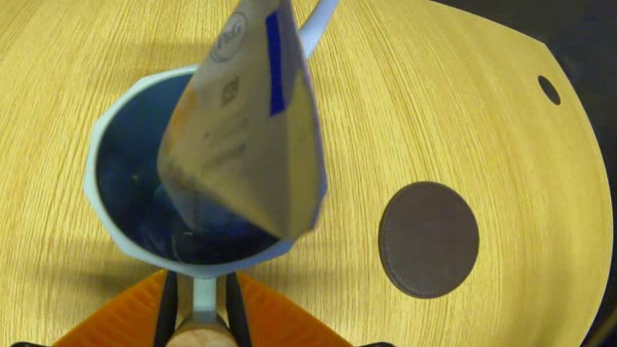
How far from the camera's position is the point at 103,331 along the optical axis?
7.2 cm

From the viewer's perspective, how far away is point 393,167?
259 mm

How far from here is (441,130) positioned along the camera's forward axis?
0.29 meters

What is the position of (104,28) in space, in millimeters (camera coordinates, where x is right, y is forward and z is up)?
(-194, 237, 166)

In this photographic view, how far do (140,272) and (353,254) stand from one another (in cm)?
14.1

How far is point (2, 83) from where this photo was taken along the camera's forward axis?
185 mm

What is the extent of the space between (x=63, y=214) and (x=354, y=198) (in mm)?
206

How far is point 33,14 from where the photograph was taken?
220 mm

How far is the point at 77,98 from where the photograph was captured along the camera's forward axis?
20.2cm

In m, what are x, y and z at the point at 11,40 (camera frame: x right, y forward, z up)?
(-0.310, 0.202, 0.163)

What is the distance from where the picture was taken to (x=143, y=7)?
0.26m

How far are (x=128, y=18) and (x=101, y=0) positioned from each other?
61 mm

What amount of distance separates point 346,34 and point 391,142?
141mm

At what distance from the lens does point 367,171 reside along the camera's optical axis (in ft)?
0.82

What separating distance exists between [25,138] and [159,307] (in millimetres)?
204

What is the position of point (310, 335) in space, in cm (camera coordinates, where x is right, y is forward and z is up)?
(0.5, 9.0, -5.8)

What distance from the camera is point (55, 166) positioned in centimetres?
17.5
